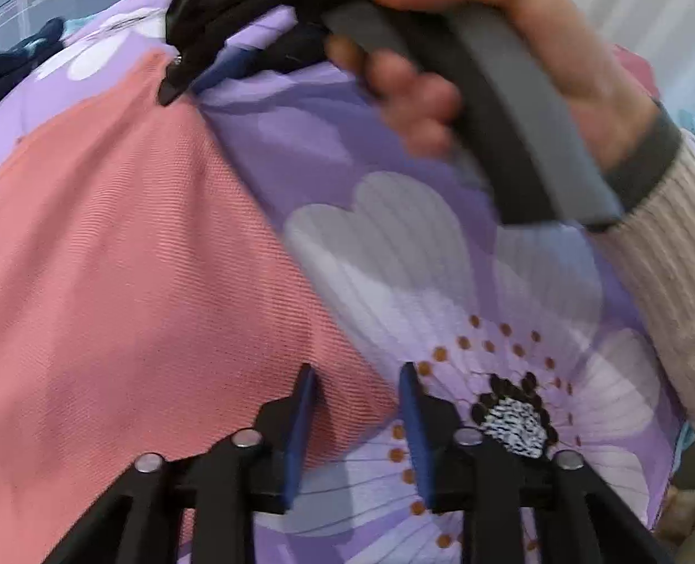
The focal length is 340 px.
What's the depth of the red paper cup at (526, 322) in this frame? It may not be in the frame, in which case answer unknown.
unknown
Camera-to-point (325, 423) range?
11.6 cm
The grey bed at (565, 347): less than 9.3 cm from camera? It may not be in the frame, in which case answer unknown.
unknown
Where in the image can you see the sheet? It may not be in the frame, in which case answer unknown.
(364, 138)
